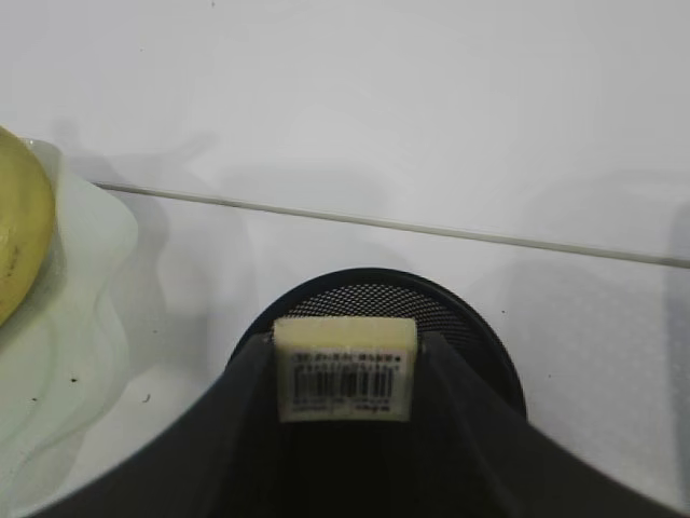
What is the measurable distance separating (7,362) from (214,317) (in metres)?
0.11

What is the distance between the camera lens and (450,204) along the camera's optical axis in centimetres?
29.3

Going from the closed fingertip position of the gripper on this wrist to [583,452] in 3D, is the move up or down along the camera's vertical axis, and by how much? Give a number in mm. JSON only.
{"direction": "down", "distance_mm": 65}

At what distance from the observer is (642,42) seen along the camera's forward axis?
33.4 cm

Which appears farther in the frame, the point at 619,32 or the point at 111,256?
the point at 619,32

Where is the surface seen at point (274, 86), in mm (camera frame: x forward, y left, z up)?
(349, 48, 99)

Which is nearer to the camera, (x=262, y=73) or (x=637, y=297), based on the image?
(x=637, y=297)

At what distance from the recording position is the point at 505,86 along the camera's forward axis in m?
0.33

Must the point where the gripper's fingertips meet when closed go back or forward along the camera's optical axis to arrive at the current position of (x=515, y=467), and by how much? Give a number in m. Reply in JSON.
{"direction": "back", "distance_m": 0.052}

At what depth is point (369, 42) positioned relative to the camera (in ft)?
1.18

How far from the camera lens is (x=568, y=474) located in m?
0.07

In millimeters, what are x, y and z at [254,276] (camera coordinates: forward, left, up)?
(282, 49, -21)

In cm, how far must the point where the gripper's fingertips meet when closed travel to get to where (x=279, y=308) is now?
4.6

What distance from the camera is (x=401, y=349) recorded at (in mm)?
111

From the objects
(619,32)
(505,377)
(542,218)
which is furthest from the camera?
(619,32)

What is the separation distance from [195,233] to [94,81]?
0.15 m

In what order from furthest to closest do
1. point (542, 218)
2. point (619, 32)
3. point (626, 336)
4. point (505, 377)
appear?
1. point (619, 32)
2. point (542, 218)
3. point (626, 336)
4. point (505, 377)

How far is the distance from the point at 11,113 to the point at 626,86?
39.7cm

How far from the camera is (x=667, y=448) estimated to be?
22.3cm

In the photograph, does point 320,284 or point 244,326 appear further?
point 244,326

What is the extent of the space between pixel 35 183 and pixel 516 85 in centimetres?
27.3

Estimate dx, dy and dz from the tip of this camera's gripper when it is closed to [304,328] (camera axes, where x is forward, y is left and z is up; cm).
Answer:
(-0.9, 0.8, 0.6)

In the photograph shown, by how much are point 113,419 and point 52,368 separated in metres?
0.04

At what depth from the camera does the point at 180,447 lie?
0.07m

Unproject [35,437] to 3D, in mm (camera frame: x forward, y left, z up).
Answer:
(247, 144, -92)

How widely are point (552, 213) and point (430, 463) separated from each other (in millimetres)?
211

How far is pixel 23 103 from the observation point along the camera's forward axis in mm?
365
